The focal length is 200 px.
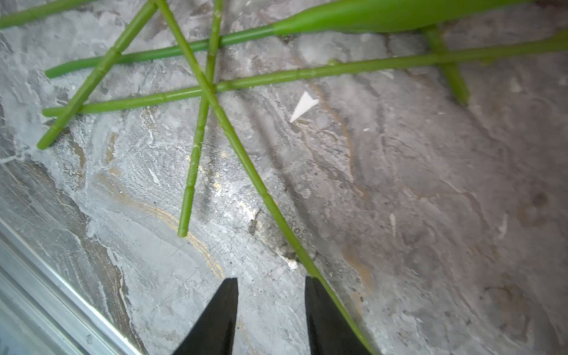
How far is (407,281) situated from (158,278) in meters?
0.17

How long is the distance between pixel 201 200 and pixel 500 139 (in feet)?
0.57

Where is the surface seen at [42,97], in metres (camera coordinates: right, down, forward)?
(-0.174, -0.055, 0.149)

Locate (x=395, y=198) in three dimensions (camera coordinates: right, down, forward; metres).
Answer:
(0.072, 0.013, 0.116)

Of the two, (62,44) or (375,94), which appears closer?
(375,94)

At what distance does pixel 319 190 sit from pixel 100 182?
16.1 cm

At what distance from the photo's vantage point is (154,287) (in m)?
0.15

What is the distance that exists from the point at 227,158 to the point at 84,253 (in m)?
0.15

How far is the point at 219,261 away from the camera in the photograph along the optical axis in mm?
141

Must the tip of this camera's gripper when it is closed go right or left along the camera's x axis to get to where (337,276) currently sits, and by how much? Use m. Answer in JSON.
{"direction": "right", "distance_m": 0.041}

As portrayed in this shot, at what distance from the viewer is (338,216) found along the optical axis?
123mm

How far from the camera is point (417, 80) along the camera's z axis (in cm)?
10.7

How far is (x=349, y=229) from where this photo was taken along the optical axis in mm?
123

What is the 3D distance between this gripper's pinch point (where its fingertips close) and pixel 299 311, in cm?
5.7

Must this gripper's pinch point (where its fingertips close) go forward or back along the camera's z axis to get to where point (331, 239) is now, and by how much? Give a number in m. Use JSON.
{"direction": "forward", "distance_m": 0.030}

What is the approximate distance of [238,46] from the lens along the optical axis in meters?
0.12

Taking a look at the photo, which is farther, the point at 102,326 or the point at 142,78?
the point at 102,326

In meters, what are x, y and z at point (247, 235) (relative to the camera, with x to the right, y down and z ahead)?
(-0.017, 0.038, 0.135)

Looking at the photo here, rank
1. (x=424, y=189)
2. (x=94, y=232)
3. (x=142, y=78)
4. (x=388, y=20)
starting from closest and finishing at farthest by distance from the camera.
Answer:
(x=388, y=20)
(x=424, y=189)
(x=142, y=78)
(x=94, y=232)

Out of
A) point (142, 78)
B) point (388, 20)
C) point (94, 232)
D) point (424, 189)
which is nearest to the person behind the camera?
point (388, 20)

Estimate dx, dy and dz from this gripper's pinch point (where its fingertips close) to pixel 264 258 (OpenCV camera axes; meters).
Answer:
(-0.006, 0.002, 0.040)

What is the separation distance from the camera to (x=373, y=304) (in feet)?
0.41

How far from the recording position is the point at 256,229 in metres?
0.13

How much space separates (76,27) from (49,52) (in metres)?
0.03

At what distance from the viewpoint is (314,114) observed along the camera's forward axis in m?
0.12

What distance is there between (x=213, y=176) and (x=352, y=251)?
100mm

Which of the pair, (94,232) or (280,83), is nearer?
(280,83)
